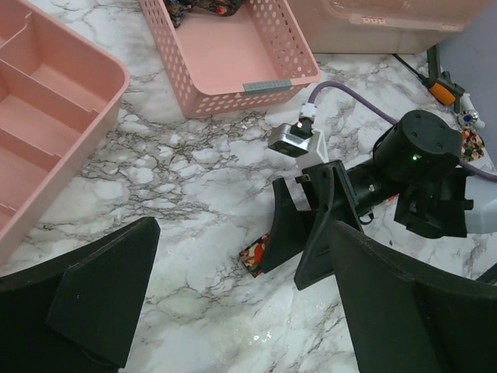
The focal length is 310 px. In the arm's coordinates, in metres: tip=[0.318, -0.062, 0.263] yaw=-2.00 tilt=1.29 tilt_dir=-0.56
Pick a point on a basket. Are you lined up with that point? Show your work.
Basket: at (245, 60)
Where the gripper would land if it went straight down: (161, 278)
Offset right in the picture ~ 0.098 m
Offset up in the picture ~ 0.358 m
Picture right, in the arm's axes = (cos(yaw), sin(yaw)) = (cos(-2.00), sin(-2.00)) = (-0.416, -0.909)
Picture up, in the arm's axes = (-sin(yaw), cos(yaw)) = (0.909, -0.416)
Move = offset right * picture right + offset up * picture up = 0.098 * (-0.416, -0.909) + 0.358 * (0.909, -0.416) = (0.285, -0.238) m
Goal = tip + move = (0.318, -0.062) + (0.285, -0.238) = (0.603, -0.300) m
Distance to move = sqrt(0.285**2 + (-0.238)**2) = 0.371 m
Lined up (within 0.02 m)? 0.371 >= 0.02, so no
